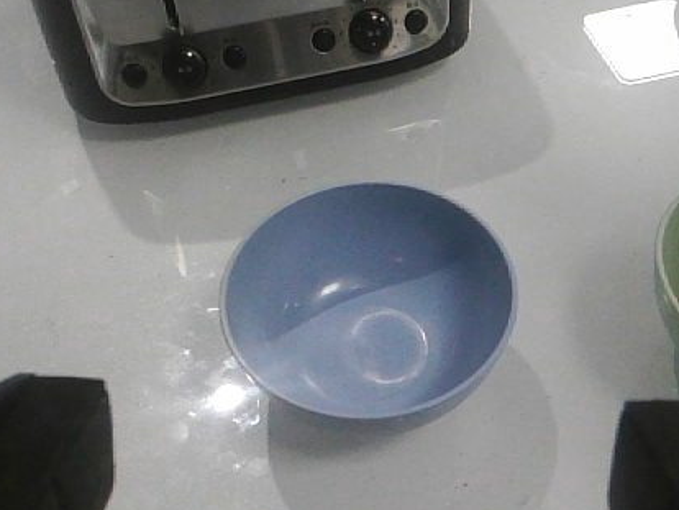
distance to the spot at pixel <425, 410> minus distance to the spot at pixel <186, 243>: -0.142m
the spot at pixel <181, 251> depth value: 0.465m
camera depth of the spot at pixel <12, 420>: 0.096m
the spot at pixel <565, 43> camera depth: 0.560m
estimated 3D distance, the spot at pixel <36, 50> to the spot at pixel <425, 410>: 0.428m
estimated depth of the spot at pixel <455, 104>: 0.529m
